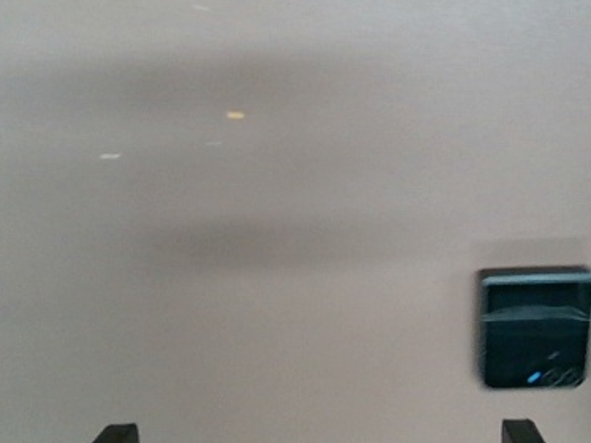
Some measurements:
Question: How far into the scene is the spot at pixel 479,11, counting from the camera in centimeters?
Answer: 33.6

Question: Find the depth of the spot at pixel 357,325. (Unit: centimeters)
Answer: 40.6

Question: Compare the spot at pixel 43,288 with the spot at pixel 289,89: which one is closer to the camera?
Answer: spot at pixel 289,89

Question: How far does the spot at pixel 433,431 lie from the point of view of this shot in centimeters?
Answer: 42.7

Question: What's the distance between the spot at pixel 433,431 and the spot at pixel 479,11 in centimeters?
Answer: 28.3

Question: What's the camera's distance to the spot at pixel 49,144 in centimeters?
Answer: 38.5

